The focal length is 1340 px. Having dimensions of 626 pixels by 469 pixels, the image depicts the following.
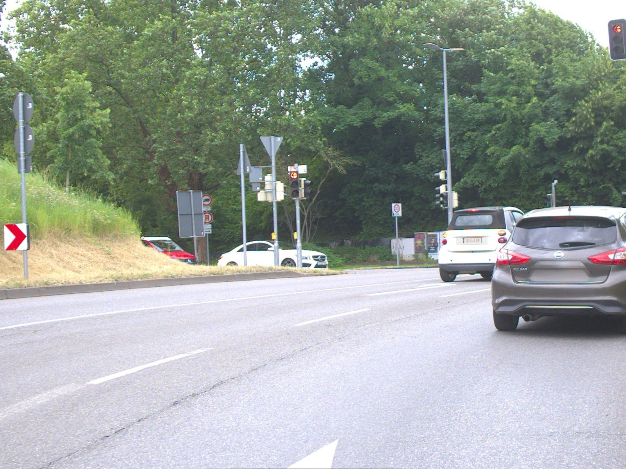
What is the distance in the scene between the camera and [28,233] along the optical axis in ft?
83.1

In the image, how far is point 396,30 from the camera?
63986mm

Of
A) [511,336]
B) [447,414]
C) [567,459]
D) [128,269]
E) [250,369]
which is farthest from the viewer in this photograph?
[128,269]

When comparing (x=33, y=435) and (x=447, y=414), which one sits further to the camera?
(x=447, y=414)

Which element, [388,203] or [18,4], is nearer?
[18,4]

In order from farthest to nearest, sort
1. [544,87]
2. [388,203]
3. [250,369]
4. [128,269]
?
[388,203], [544,87], [128,269], [250,369]

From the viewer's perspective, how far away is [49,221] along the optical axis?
3105 cm

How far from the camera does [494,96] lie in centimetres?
6668

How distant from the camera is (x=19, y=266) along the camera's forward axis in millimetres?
28426

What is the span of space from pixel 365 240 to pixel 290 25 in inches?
488

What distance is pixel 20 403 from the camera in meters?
10.5

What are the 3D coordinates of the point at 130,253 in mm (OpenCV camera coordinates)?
(-4555, 463, 33388)

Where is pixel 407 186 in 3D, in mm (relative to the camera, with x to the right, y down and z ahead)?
(4816, -2467, 68782)

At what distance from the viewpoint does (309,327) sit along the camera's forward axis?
56.6ft

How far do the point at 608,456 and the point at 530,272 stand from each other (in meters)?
6.85

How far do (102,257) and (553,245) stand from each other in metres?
18.4

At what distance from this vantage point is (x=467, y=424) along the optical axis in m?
9.82

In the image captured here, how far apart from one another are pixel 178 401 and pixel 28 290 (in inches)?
519

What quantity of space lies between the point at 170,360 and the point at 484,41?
52060 mm

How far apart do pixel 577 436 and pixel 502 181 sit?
53518 mm

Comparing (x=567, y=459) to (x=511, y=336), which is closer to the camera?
(x=567, y=459)

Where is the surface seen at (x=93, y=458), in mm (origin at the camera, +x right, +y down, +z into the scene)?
(-1357, 1380, 8290)

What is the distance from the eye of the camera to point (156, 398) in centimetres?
1084
